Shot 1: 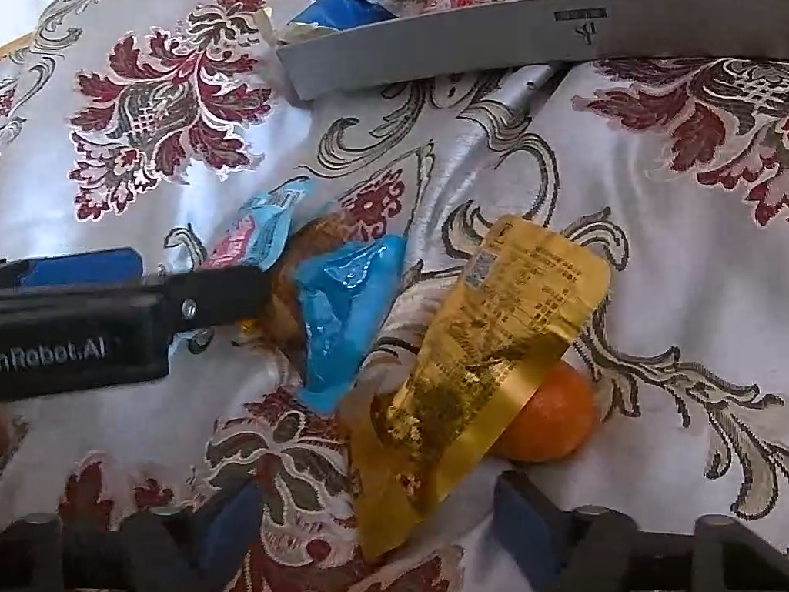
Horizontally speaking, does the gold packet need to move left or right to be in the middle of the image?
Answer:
Left.
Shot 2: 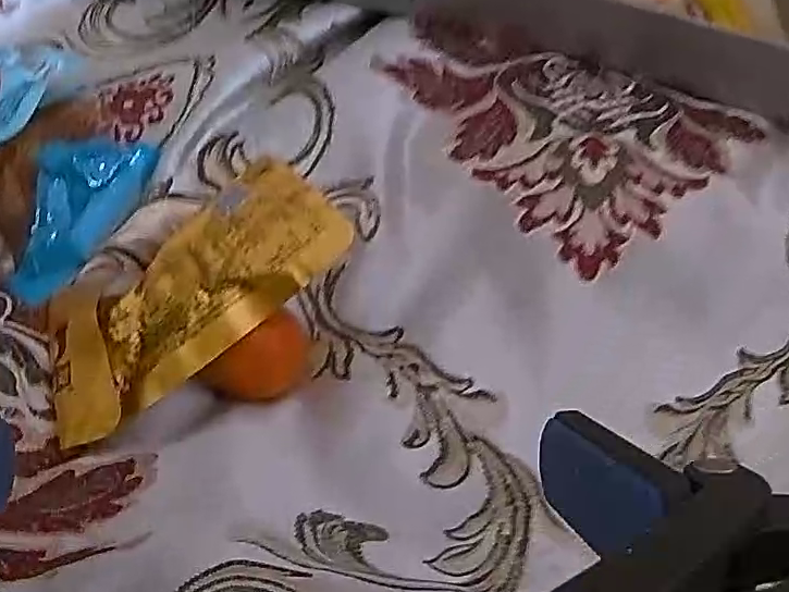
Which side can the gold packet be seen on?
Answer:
Left.
